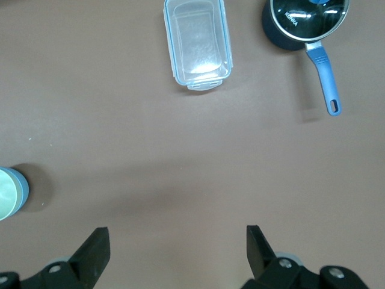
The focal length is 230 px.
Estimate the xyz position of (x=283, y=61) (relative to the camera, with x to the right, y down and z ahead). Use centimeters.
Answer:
(23.1, -21.7, 59.6)

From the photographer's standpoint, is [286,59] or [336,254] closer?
[286,59]

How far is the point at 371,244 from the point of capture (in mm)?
644

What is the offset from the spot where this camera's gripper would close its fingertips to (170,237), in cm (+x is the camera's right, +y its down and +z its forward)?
(-5.5, 19.9, 48.5)

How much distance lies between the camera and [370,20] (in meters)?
0.582

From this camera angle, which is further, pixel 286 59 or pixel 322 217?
pixel 322 217

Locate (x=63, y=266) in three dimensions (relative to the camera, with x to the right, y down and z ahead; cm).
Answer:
(-6.0, 5.6, 10.6)

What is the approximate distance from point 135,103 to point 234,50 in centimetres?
29.1

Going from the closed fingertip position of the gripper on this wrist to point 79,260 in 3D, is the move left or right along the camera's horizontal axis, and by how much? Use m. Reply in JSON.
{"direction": "left", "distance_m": 0.046}

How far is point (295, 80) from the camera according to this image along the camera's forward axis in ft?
1.971

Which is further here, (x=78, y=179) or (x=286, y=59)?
(x=78, y=179)

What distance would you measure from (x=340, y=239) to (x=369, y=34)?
0.547 metres

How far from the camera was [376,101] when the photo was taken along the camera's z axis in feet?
1.977

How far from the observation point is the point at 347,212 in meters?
0.635

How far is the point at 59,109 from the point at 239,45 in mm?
500

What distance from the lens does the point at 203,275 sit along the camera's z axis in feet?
2.164

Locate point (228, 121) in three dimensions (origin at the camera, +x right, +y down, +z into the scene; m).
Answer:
(0.092, -0.063, 0.614)

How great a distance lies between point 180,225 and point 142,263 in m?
0.157

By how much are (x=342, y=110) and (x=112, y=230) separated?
0.705m

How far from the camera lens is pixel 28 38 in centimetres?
59.8

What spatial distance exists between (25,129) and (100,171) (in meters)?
0.230

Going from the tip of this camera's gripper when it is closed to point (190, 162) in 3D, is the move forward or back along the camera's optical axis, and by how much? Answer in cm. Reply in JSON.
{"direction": "forward", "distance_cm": 46.2}

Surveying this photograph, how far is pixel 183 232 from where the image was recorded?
0.646 meters

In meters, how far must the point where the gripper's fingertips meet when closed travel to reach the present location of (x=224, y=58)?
0.476

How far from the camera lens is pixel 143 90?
0.608m
